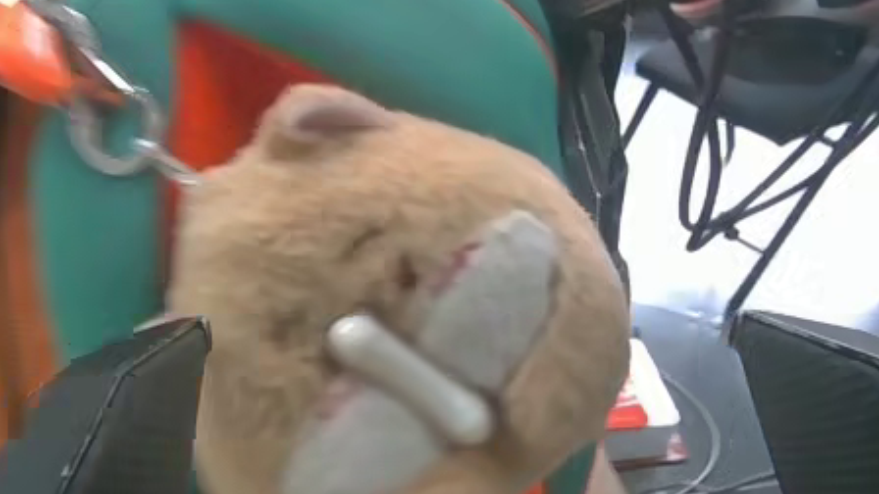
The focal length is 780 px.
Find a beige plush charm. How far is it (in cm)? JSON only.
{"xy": [409, 293], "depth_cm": 10.6}
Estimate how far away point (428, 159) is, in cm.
11.0
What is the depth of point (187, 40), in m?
0.124
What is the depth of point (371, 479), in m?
0.105
